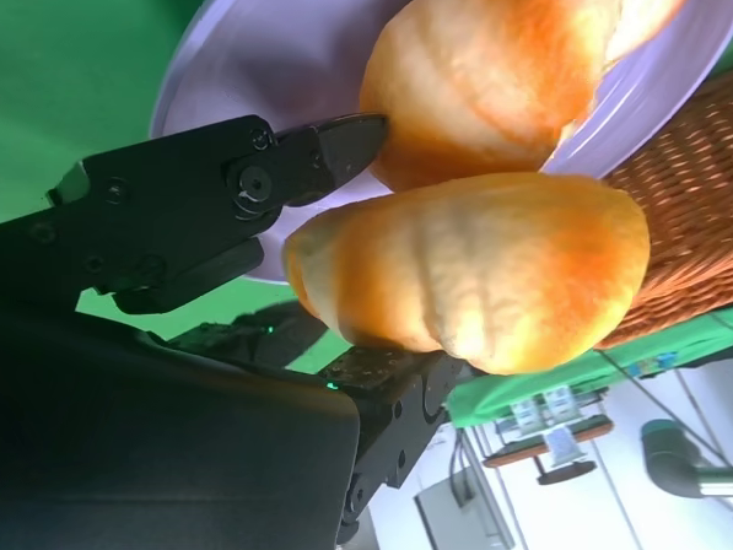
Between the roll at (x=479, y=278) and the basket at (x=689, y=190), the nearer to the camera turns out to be the roll.
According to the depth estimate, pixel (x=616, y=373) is 84.1 cm from the camera.
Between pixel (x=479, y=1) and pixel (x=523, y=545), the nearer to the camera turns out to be pixel (x=479, y=1).
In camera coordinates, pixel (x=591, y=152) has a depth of 22.4 cm.
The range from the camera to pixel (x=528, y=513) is 170.5 cm.
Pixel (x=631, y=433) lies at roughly 168.5 cm from the camera.
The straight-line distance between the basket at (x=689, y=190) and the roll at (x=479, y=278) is 16.8 cm.
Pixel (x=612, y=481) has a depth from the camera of 168.7 cm.
